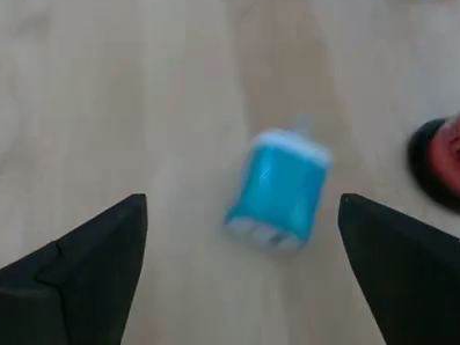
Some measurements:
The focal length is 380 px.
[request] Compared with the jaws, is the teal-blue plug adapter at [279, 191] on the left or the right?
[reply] Right
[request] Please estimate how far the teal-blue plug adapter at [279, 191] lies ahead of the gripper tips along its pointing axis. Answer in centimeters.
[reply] 1.4 cm
